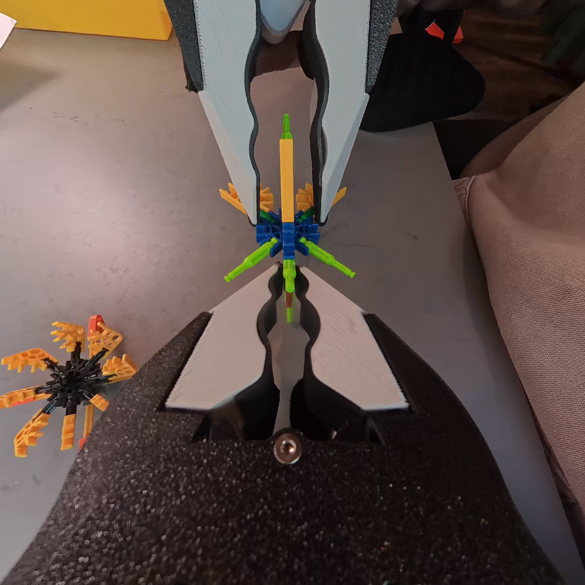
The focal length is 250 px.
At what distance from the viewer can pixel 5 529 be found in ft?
0.391

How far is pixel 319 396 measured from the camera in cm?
7.1

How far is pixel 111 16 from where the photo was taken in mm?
266

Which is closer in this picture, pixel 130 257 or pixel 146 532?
pixel 146 532

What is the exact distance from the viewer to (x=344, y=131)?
0.123m

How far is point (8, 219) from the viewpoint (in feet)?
0.606

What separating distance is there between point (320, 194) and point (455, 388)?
148 millimetres

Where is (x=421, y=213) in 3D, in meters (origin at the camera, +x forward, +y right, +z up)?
(0.212, 0.111, 0.068)

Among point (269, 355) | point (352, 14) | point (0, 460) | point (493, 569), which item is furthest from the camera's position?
point (0, 460)

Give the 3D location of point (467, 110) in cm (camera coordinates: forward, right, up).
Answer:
(26.8, 19.1, 19.9)

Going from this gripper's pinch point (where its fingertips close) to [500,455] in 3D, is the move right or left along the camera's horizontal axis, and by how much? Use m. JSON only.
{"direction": "right", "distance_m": 0.123}

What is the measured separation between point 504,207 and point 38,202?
1.187 ft

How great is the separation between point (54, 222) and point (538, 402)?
0.346 metres

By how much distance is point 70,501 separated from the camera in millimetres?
47

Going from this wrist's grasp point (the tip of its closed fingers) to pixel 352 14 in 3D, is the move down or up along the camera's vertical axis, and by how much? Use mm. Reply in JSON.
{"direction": "up", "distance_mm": 103}

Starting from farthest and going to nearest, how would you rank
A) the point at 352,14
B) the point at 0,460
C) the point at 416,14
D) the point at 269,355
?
the point at 416,14 > the point at 0,460 > the point at 352,14 > the point at 269,355

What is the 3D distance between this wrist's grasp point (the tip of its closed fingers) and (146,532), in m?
0.127

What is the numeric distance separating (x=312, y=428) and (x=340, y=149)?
0.155 metres

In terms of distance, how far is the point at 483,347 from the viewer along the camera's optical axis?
0.555 ft

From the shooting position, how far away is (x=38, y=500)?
0.124 meters

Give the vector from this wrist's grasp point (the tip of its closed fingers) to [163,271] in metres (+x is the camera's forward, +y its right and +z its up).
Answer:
(0.024, -0.093, 0.001)

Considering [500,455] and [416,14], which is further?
[416,14]

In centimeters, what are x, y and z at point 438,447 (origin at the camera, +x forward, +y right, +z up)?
(5.6, 3.3, -3.5)

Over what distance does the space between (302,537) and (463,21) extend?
2.960 metres

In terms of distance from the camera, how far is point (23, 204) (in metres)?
0.191

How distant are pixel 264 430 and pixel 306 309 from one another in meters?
0.083

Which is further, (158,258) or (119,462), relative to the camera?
(158,258)
